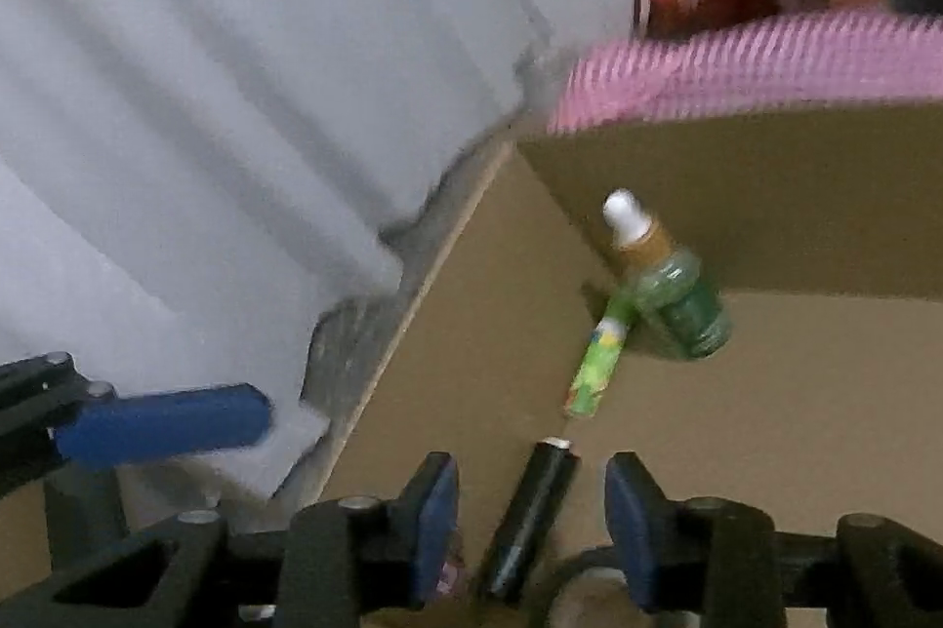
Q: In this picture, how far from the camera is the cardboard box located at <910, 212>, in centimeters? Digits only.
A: 26.5
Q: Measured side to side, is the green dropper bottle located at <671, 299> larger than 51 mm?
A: no
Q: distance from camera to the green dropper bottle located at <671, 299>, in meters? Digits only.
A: 0.318
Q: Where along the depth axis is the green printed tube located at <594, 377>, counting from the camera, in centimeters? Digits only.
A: 36.5
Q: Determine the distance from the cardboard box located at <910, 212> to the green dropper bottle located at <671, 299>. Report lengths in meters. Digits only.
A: 0.112
